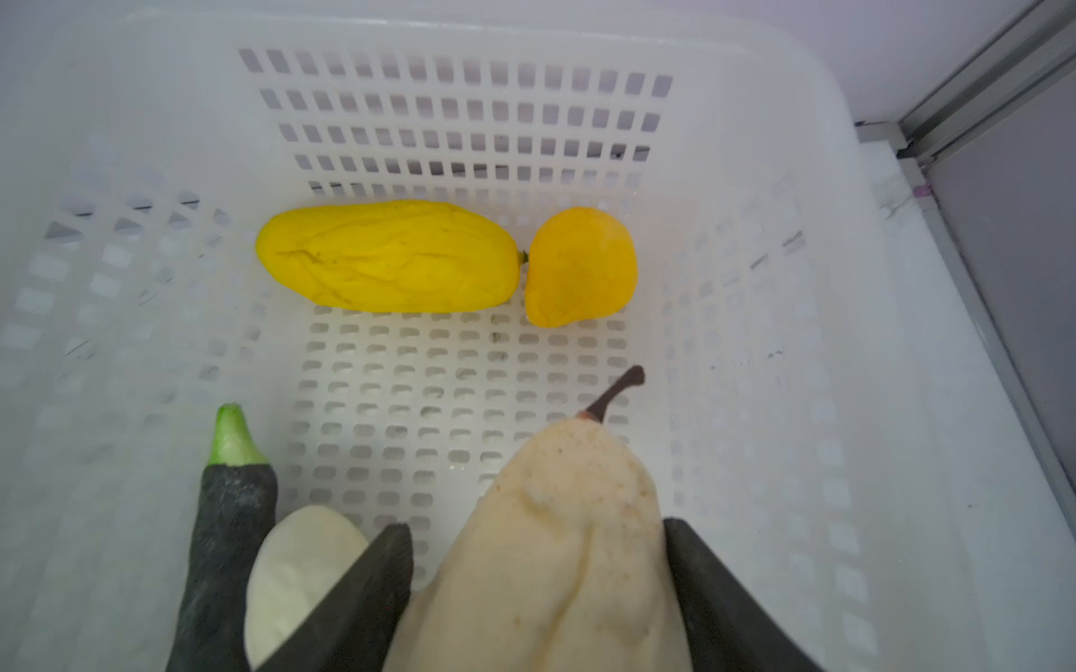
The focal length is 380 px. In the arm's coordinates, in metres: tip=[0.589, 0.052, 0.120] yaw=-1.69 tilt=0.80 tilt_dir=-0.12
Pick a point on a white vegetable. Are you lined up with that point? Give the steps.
White vegetable: pixel (315, 544)
Spot straight below the gripper: (527, 540)
Error right in the picture: about -0.080 m
Error up in the picture: about -0.010 m
Picture right, in the arm's axes = (cos(yaw), sin(yaw)) = (cos(-1.69), sin(-1.69)) = (-0.119, -0.993)
Picture up, in the arm's axes = (-sin(yaw), cos(yaw)) = (0.993, -0.119)
Move = error right * picture right + error up * picture up = -0.080 * (-0.119, -0.993) + (-0.010) * (0.993, -0.119) = (0.000, 0.081) m
Target = tip + move = (0.589, 0.052) + (0.000, 0.081) = (0.589, 0.133) m
Length of the move = sqrt(0.000^2 + 0.081^2) = 0.081 m
Lined up (within 0.02 m)? 0.081 >= 0.02, so no
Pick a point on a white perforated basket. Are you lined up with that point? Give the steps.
White perforated basket: pixel (185, 120)
Spot straight below the gripper: (527, 540)
Error right in the picture: about -0.132 m
Error up in the picture: about 0.136 m
Picture right, in the arm's axes = (cos(yaw), sin(yaw)) = (cos(-1.69), sin(-1.69)) = (-0.119, -0.993)
Picture up, in the arm's axes = (-sin(yaw), cos(yaw)) = (0.993, -0.119)
Move = error right * picture right + error up * picture up = -0.132 * (-0.119, -0.993) + 0.136 * (0.993, -0.119) = (0.151, 0.115) m
Target = tip + move = (0.589, 0.052) + (0.151, 0.115) = (0.740, 0.167) m
Length of the move = sqrt(0.151^2 + 0.115^2) = 0.190 m
Lined up (within 0.02 m)? 0.190 >= 0.02, so no
